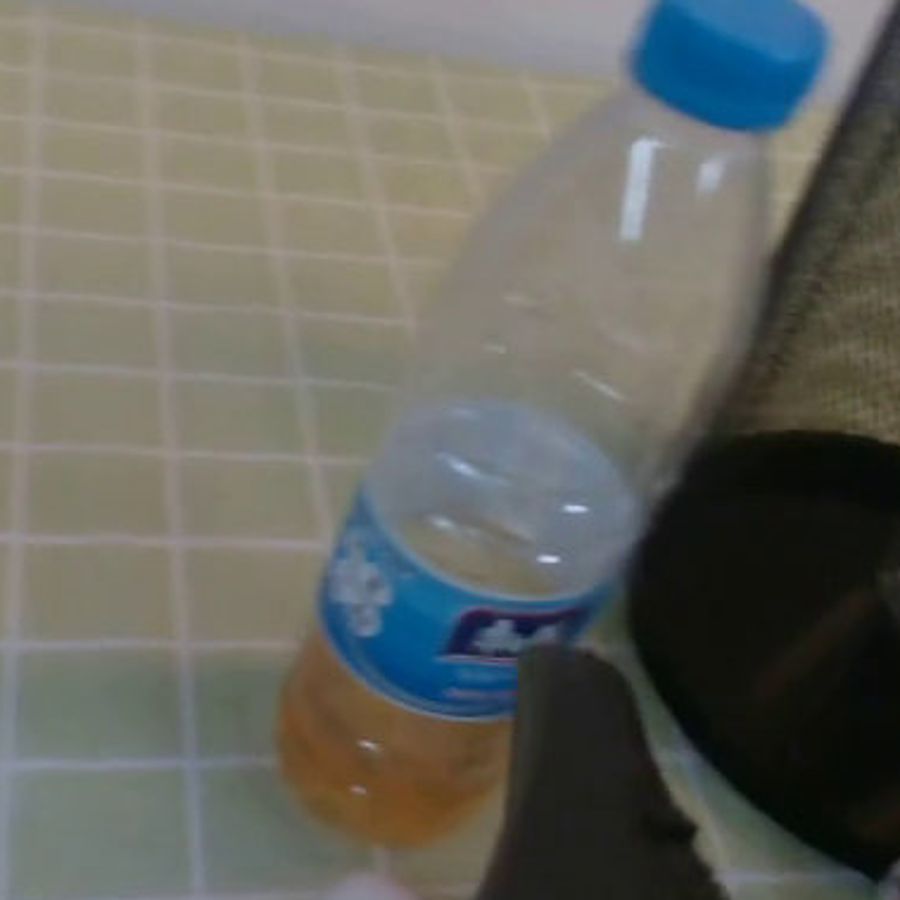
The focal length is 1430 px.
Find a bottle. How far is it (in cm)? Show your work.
Location: (590, 317)
Edge pixels: (419, 332), (669, 469)
Apparent size = sqrt((669 - 419)^2 + (469 - 332)^2) = 285 px
Actual size: about 5.8 cm
Depth = focal length * actual size / apparent size = 1430 * 5.8 / 285 = 29.1 cm
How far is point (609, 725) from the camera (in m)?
0.096
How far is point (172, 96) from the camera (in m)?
0.629
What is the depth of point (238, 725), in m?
0.389
